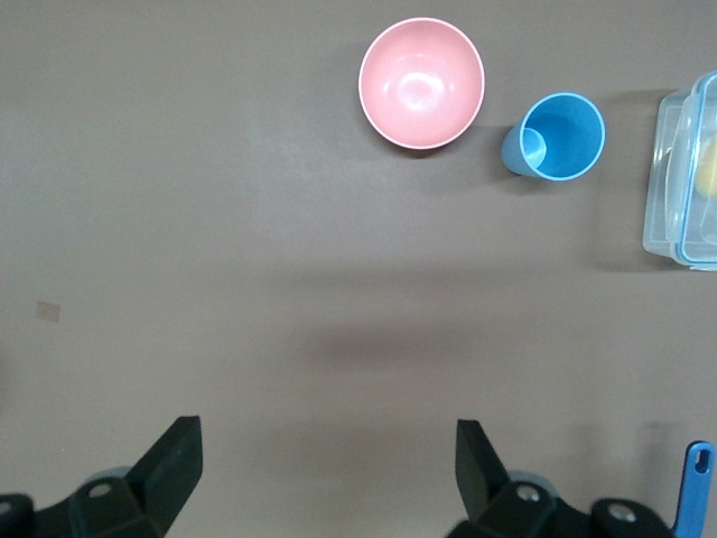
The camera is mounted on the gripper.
Image vertical correction to aim the gripper at the bowl seen at (x=421, y=79):
Up.
left or right from the fingertips to the bowl seen at (x=421, y=79):
Right.
